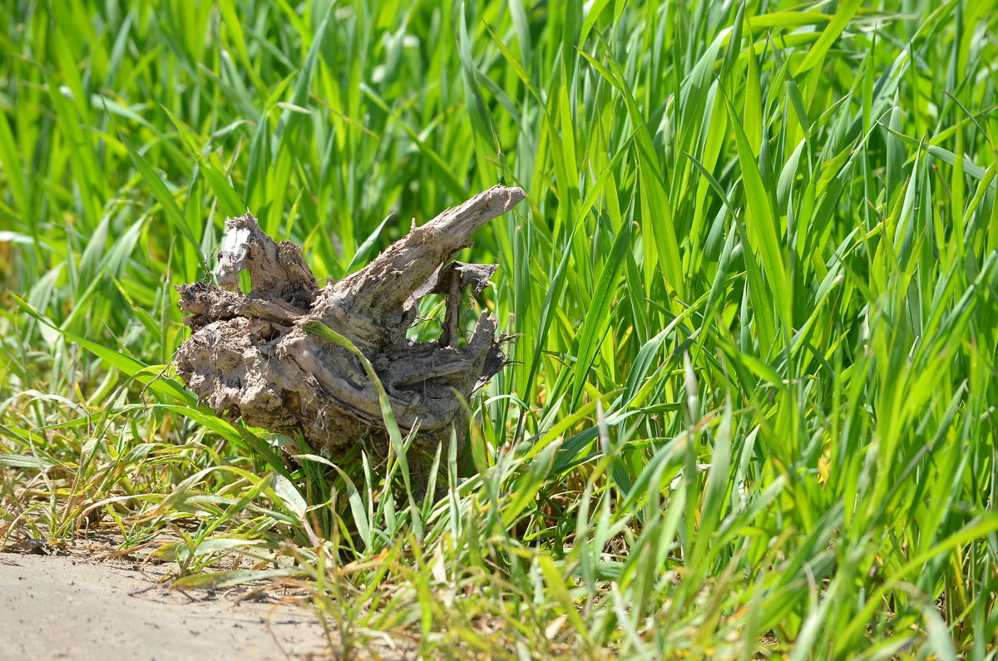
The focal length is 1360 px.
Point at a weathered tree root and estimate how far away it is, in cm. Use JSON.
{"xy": [363, 312], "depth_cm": 120.0}
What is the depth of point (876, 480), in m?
1.038
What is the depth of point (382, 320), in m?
1.219
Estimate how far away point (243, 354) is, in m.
1.182
